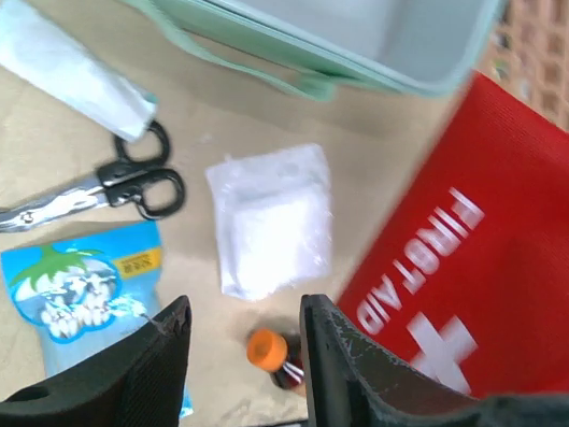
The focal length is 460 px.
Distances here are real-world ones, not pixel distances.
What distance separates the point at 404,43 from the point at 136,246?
0.225 meters

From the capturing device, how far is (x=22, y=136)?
0.803 ft

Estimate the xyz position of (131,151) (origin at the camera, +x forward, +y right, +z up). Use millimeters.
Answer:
(276, -91, 37)

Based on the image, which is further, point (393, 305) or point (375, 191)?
point (375, 191)

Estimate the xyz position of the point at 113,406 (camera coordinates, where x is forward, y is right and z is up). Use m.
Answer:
(0.069, -0.026, -0.029)

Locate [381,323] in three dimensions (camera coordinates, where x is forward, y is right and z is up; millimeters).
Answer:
(212, 44, -51)

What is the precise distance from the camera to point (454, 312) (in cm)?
18.5

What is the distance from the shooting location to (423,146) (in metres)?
0.394

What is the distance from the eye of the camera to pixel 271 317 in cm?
37.3

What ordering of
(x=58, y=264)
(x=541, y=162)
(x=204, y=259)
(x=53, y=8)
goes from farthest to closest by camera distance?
1. (x=204, y=259)
2. (x=58, y=264)
3. (x=53, y=8)
4. (x=541, y=162)

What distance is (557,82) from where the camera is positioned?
1.101 ft

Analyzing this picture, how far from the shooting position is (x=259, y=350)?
1.142ft

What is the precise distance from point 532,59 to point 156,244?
0.303m

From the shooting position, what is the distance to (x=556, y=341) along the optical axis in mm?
155

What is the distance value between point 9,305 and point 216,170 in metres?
0.150

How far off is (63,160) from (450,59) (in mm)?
234

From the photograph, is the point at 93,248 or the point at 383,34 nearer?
the point at 93,248

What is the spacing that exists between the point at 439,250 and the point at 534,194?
0.042m

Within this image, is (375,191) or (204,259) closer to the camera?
(204,259)

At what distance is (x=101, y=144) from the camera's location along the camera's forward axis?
0.876 ft

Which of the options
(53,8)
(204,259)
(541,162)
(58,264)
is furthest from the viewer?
(204,259)

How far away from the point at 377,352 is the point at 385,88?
0.195m

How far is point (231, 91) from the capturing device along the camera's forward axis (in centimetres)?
29.6
